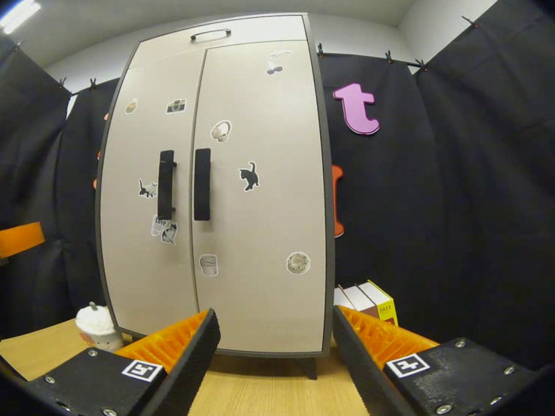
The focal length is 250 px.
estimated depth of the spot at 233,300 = 42.8 centimeters.
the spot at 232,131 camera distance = 43.8 centimeters.
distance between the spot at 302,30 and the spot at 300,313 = 75.1 centimeters.
